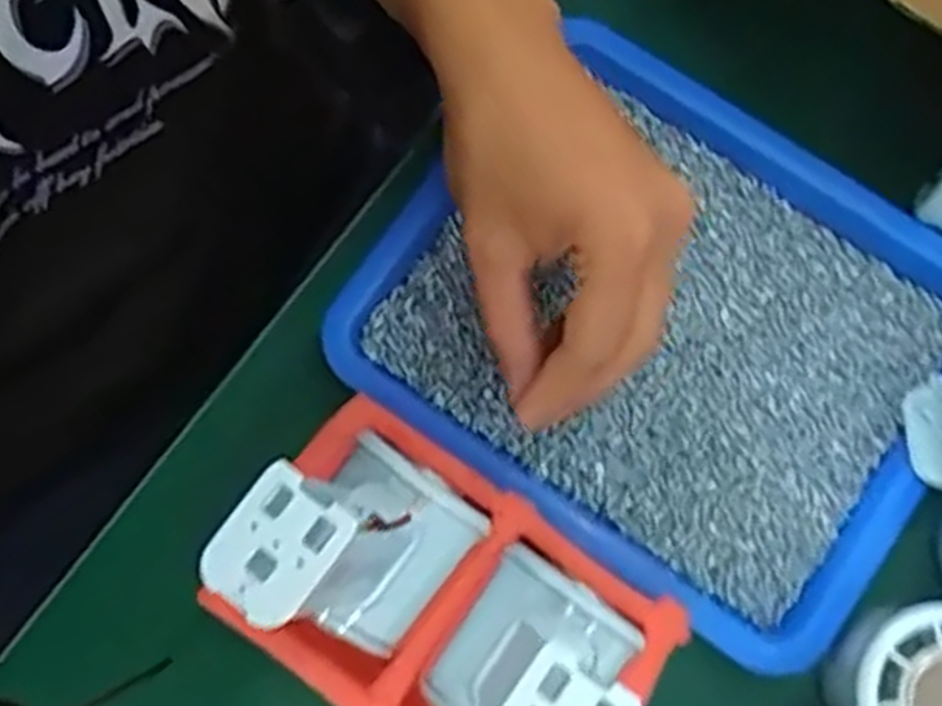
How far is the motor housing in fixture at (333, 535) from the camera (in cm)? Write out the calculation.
Edges: (395, 449), (255, 627)
True size ≈ 6.4 cm
Apparent size = √((395 - 255)² + (627 - 449)²) = 226 px
Focal length ≈ 1020 px
Distance from the camera = focal length × true size / apparent size = 1020 × 6.4 / 226 = 28.9 cm
